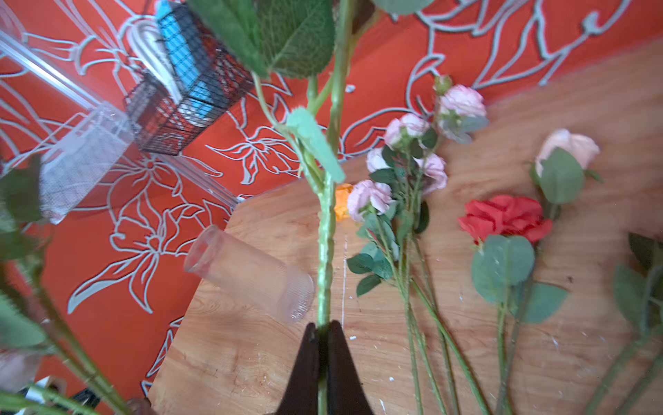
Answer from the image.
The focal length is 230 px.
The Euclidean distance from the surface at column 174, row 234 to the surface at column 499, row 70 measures 35.3 inches.
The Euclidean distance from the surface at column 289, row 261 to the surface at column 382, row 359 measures 10.6 inches.
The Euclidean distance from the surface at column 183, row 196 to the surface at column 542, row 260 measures 35.1 inches.
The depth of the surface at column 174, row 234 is 29.3 inches.
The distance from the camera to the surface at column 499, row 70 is 14.6 inches.
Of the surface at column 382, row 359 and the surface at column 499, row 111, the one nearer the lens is the surface at column 382, row 359.
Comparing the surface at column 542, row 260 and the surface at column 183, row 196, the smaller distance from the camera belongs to the surface at column 542, row 260.
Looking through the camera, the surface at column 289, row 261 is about 19.9 inches away.
